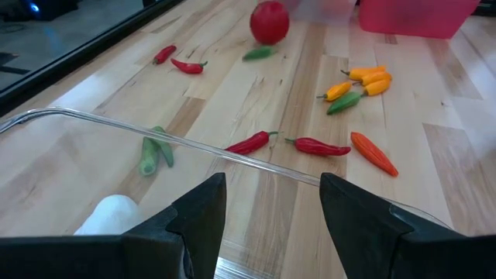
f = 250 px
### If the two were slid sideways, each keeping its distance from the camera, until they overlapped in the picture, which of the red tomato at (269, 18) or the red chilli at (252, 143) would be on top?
the red chilli

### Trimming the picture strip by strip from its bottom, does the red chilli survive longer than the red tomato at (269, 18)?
no

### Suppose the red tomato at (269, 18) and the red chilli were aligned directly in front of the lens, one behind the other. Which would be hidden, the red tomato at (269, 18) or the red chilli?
the red tomato

